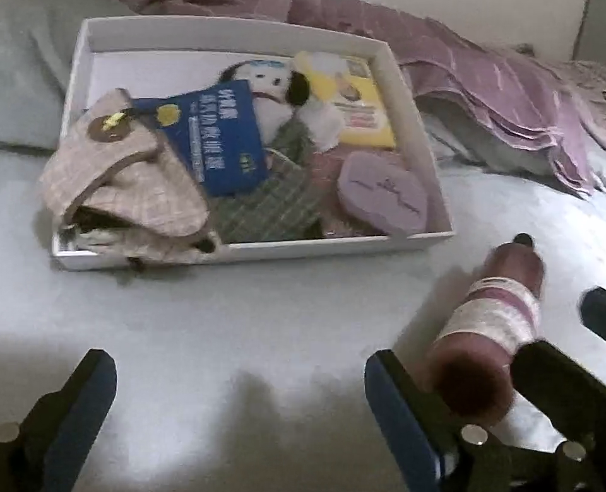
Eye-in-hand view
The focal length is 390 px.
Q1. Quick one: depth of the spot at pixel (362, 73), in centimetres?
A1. 31.9 cm.

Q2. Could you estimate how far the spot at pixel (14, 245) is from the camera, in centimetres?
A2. 19.9 cm.

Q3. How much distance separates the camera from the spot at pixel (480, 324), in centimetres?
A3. 17.9 cm.

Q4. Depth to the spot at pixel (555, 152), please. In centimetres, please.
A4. 46.3 cm.

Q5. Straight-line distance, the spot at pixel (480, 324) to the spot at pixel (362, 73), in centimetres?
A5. 23.9 cm.

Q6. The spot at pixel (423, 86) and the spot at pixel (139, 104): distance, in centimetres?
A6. 25.6 cm.

